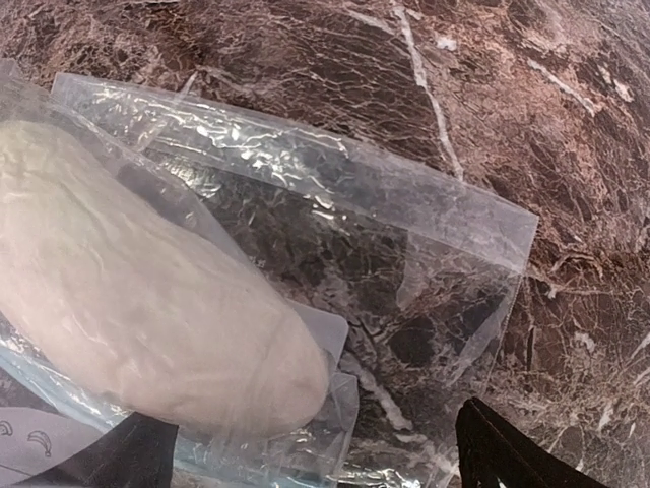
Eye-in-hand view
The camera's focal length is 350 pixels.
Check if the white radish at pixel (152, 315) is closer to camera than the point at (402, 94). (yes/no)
yes
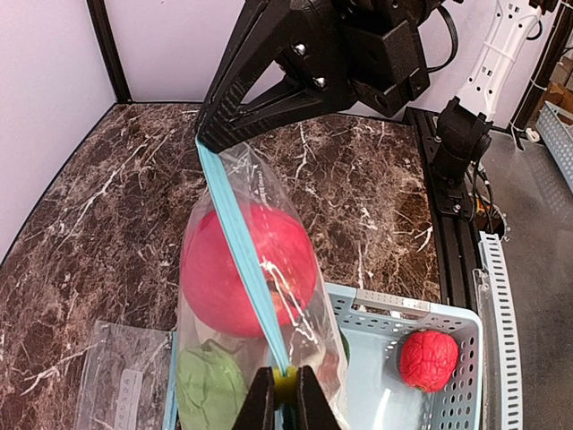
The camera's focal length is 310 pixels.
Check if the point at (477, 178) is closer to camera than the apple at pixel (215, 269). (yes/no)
no
